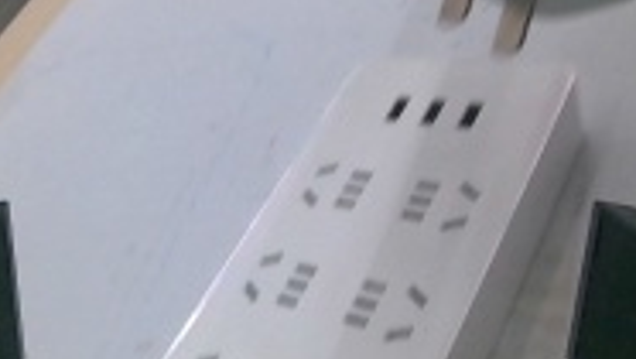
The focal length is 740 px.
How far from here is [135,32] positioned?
46.6 cm

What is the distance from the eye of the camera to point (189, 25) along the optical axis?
446 millimetres

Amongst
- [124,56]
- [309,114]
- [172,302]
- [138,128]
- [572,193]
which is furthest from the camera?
[124,56]

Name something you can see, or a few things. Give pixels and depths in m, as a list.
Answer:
- power strip (343, 353): 0.216 m

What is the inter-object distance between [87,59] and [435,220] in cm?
29.9

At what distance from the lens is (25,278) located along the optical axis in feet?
1.09

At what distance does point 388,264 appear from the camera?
23.5 centimetres

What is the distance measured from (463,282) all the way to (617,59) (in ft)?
0.46

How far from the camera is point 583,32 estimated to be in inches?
12.92

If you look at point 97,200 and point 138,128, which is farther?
point 138,128

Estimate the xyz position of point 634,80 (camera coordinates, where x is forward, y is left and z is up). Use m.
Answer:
(0.300, -0.118, 0.037)

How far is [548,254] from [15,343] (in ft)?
0.64

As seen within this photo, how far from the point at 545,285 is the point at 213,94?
20.5cm

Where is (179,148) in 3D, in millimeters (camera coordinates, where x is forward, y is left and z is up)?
(364, 69, 15)

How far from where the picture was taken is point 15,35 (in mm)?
537

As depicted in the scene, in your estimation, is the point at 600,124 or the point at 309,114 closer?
the point at 600,124

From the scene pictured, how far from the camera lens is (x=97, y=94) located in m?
0.43

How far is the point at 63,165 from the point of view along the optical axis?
0.39 meters
